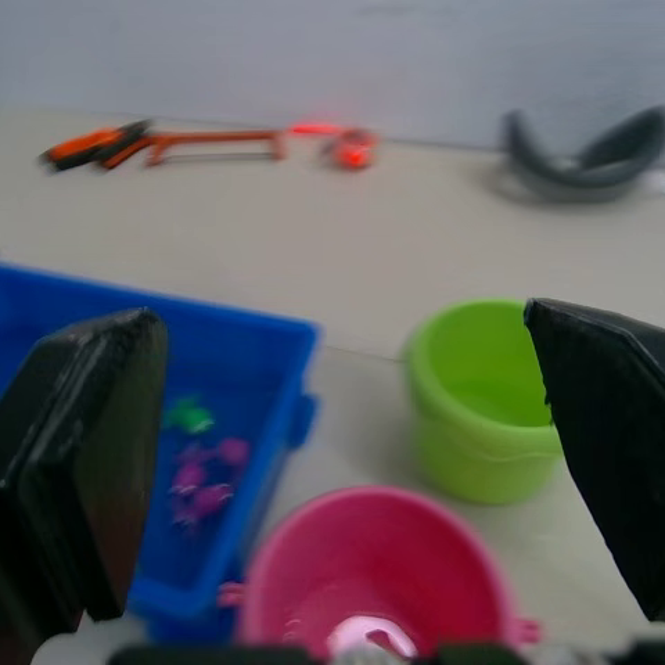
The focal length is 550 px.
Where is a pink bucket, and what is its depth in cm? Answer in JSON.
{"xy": [370, 564], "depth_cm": 26.4}
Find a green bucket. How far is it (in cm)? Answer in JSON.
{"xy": [488, 444], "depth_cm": 27.0}
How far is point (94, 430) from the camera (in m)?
0.063
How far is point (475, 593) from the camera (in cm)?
22.8
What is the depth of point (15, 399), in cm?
6.2
